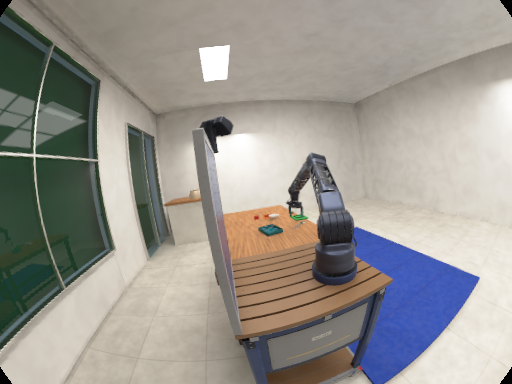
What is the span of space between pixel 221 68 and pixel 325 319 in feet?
11.59

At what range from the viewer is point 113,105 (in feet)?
6.92

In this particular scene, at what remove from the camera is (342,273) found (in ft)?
2.06

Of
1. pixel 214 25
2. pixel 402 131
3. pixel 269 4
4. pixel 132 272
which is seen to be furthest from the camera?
pixel 402 131

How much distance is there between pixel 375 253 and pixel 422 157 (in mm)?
3013

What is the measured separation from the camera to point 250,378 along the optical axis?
800mm

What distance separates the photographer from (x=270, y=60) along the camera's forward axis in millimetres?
2671

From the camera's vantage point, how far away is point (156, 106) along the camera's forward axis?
3.73 meters

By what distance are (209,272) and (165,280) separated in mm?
652

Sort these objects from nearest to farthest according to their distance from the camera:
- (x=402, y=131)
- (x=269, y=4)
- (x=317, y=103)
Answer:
1. (x=269, y=4)
2. (x=402, y=131)
3. (x=317, y=103)

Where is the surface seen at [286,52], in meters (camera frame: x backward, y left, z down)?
(-2.431, -0.497, -2.275)

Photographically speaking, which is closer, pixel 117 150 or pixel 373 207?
pixel 117 150

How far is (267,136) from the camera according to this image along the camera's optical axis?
4.79 meters

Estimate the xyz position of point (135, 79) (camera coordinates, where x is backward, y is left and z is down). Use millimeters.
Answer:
(-2326, 2064, -1927)

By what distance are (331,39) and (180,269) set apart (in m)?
4.21

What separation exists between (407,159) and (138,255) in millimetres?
6181

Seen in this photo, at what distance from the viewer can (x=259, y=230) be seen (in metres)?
1.64

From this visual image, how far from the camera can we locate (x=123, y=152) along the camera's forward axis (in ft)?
8.24

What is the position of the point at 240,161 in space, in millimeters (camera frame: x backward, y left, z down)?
(-4735, 397, -781)

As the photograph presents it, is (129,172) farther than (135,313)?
Yes

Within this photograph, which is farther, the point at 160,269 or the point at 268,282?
the point at 160,269

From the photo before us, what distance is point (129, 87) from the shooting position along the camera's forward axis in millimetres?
2497

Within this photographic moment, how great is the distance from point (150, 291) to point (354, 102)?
23.046ft
